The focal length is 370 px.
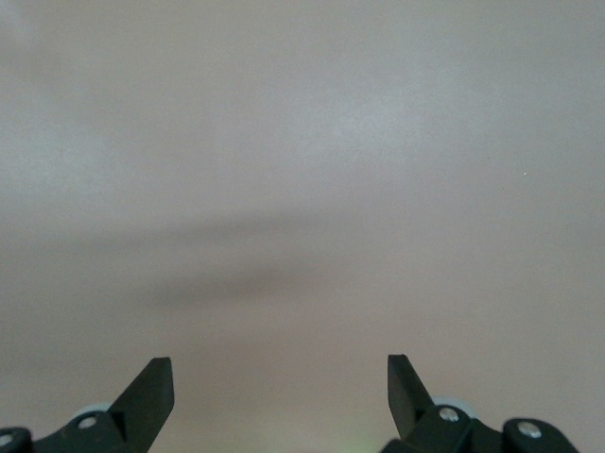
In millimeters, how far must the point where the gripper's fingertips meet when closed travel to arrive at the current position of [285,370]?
544

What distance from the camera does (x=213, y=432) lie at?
27.41 inches

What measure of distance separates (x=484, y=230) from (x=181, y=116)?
53.5cm

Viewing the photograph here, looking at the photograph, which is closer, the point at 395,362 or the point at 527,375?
the point at 395,362

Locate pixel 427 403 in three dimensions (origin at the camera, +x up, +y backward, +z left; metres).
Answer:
(-0.055, -0.113, -0.038)

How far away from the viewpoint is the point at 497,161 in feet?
1.936

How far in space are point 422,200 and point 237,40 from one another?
1.280 ft

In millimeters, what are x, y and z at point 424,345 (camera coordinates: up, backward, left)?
(-211, -652, -215)

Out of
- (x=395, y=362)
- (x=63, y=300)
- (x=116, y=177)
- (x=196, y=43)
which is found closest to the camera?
(x=395, y=362)

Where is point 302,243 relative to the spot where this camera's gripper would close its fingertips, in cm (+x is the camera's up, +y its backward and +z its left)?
(3.4, -46.0, -0.6)

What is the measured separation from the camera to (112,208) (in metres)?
0.622

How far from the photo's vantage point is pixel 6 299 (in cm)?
65.8

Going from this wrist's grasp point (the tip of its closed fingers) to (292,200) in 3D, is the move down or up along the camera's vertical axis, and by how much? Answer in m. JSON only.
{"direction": "up", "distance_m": 0.106}

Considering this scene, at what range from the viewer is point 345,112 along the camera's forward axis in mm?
583

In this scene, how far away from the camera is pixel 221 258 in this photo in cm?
63.3

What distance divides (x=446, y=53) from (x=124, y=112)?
0.522 metres

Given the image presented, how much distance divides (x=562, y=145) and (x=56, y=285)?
0.896 m

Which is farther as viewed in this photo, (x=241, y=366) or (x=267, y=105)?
(x=241, y=366)

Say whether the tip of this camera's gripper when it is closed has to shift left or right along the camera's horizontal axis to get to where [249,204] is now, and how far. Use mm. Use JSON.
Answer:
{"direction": "left", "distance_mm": 83}

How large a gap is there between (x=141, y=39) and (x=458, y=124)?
521 mm

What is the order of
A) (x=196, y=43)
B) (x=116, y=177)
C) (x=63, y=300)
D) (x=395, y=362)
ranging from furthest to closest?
(x=63, y=300) > (x=116, y=177) > (x=196, y=43) > (x=395, y=362)

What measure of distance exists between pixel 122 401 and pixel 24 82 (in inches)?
26.94

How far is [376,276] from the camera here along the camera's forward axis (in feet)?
2.070

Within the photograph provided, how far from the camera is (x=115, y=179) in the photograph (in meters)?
0.613

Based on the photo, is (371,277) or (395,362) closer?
(395,362)

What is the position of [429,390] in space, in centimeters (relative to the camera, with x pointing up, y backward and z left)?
(-29.8, -66.7, -22.9)

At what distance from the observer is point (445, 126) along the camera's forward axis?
58.3 centimetres
